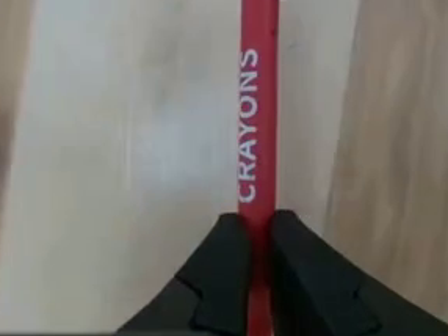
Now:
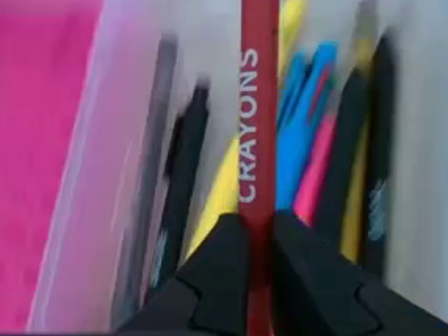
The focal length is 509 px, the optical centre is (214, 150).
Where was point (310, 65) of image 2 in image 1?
out of view
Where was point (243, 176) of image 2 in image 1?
moved
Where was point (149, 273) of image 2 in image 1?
out of view
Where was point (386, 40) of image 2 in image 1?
out of view
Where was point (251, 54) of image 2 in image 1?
moved
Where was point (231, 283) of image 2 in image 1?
on the gripper
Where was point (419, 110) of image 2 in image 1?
out of view
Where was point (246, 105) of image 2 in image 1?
moved
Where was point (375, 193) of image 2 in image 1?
out of view
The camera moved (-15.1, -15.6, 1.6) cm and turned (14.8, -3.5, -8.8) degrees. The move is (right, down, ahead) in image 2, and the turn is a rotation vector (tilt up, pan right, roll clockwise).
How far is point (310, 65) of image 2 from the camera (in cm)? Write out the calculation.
In image 1: out of view, so can't triangulate
Estimated depth ≈ 19.7 cm
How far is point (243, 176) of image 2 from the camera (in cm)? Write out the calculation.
In image 1: it moved, so can't triangulate
Estimated depth ≈ 10.1 cm
